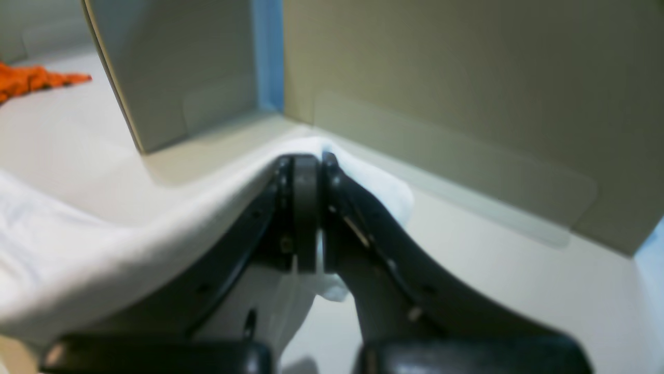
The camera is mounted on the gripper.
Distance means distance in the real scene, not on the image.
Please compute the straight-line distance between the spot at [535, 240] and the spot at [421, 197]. 18.7 centimetres.
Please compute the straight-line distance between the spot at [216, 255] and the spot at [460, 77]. 49.8 centimetres.
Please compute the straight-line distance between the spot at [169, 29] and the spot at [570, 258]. 77.5 centimetres.
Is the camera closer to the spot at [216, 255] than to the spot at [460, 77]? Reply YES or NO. YES.
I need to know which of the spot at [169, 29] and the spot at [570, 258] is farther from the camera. The spot at [169, 29].
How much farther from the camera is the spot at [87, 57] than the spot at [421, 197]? 40.2 centimetres.
